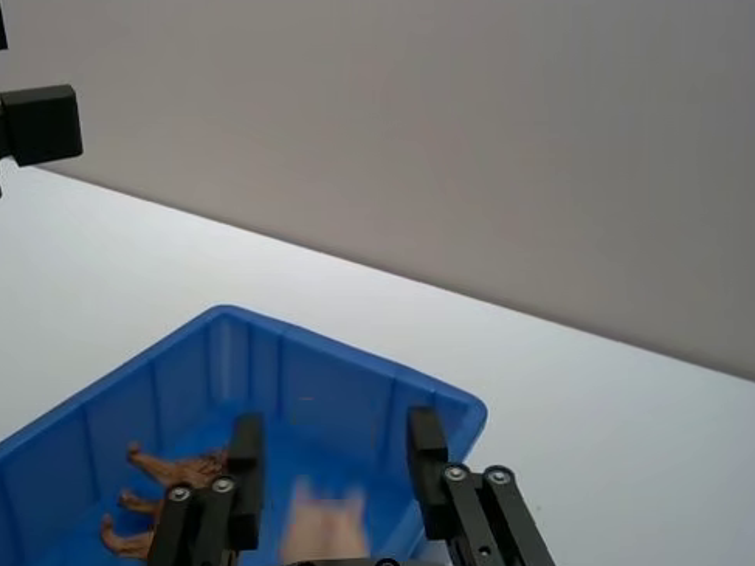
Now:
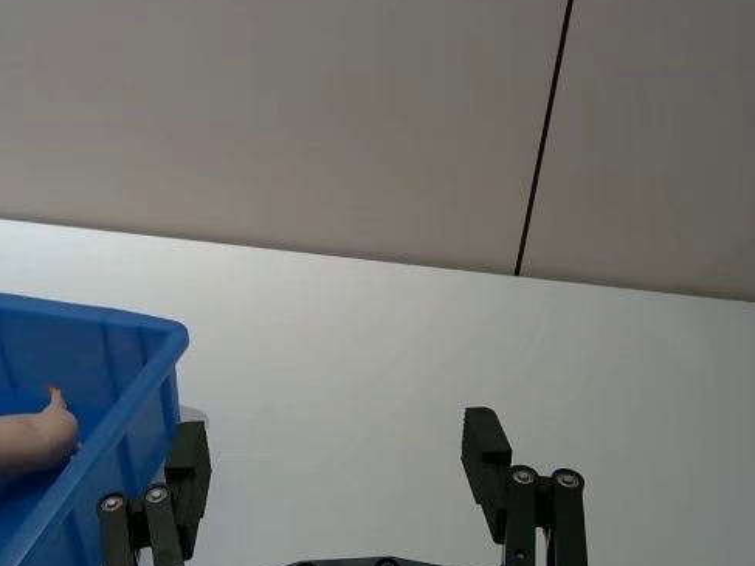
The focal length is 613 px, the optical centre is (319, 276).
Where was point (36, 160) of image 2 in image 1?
[306, 186]
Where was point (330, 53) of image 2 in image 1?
[654, 121]
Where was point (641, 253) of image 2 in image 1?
out of view
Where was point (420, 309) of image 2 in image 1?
[716, 425]
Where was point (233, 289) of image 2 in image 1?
[491, 355]
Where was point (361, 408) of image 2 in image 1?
[653, 535]
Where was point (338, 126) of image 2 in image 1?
[643, 200]
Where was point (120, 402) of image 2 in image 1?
hidden
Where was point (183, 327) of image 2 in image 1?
[482, 405]
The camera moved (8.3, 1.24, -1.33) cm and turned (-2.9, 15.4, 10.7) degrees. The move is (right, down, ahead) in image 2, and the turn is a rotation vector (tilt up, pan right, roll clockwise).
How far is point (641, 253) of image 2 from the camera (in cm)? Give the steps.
Match in image 1: out of view, so can't triangulate
Estimated depth ≈ 51.6 cm
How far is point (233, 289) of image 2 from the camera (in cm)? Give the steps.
Match in image 1: (491, 355)
Lens distortion: small
With the camera's turn undone = (491, 355) rotated by (2.9, -15.4, -10.7) degrees = (331, 304)
Disparity in x = 331 − 233 = 98 px
Pixels from centre = 331 − 319 = 12 px
Depth = (focal length × move right − pixels from centre × move ahead) ÷ disparity = (613 × 8.3 − 12 × (-1.33)) ÷ 98 = (5087.9 − (-15.96)) ÷ 98 = 5103.86 ÷ 98 = 52.1 cm
